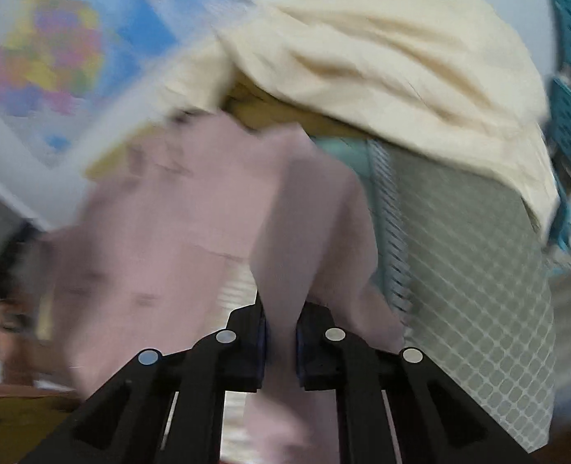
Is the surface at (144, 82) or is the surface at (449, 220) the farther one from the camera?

The surface at (144, 82) is further.

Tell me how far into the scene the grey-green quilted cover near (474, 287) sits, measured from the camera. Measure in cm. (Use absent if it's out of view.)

The depth is 13 cm.

